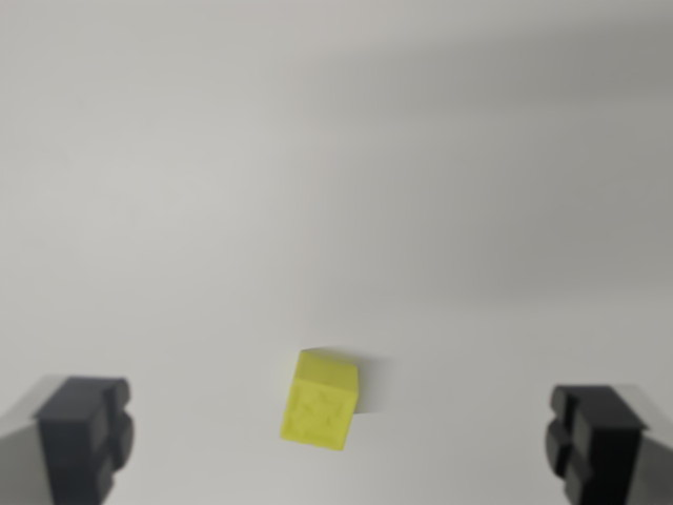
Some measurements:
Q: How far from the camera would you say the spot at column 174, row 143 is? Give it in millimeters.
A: 433 mm.
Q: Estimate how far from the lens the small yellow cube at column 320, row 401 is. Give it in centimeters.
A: 43.0 cm.
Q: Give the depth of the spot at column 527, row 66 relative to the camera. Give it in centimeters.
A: 41.6 cm.
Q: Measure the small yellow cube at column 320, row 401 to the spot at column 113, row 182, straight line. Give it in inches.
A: 9.7 in.
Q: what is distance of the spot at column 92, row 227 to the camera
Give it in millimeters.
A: 450 mm.
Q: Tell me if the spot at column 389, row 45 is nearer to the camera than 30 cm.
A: No.
